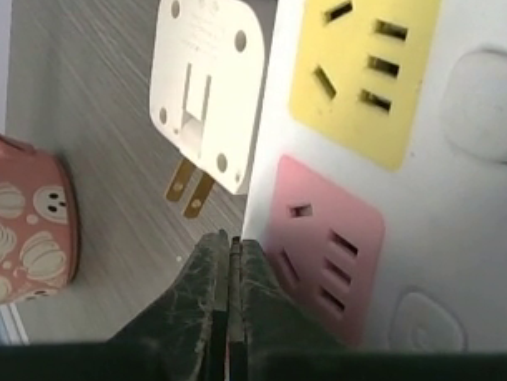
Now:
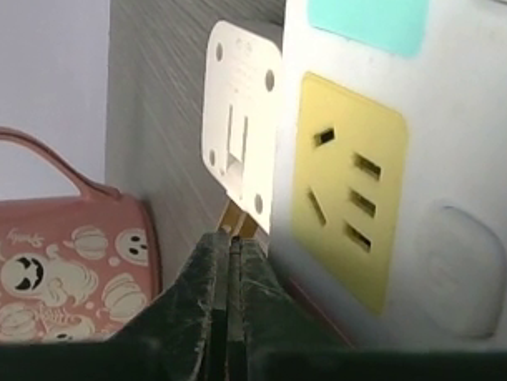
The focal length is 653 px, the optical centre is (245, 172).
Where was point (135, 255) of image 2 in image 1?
[54, 212]
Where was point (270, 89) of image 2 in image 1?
[241, 49]
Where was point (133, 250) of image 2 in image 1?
[52, 207]
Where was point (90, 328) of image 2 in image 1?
[7, 288]
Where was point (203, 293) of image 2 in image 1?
on the gripper
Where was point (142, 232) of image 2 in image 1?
[60, 188]
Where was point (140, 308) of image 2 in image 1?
[59, 266]
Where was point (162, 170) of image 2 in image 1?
[83, 125]
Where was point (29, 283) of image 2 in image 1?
out of view
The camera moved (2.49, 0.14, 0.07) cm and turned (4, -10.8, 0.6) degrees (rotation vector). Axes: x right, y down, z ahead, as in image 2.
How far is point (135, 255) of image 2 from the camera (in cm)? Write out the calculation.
Same point in image 1: (54, 212)
Lens distortion: small
Without the rotation = (54, 212) rotated by (-4, 10.8, -0.6) degrees = (182, 257)
Shift in x = 182 - 135 = 47 px
Pixels from centre = 182 - 245 = -63 px
Depth = (focal length * move right - pixels from centre * move ahead) / shift = (653 * 2.49 - (-63) * 0.07) / 47 = (1625.97 - (-4.41)) / 47 = 1630.38 / 47 = 34.7 cm
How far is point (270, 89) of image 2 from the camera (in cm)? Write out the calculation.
Same point in image 1: (241, 49)
Lens distortion: small
Without the rotation = (241, 49) rotated by (-4, 10.8, -0.6) degrees = (364, 94)
Shift in x = 364 - 270 = 94 px
Pixels from centre = 364 - 245 = 119 px
Depth = (focal length * move right - pixels from centre * move ahead) / shift = (653 * 2.49 - 119 * 0.07) / 94 = (1625.97 - 8.33) / 94 = 1617.64 / 94 = 17.2 cm
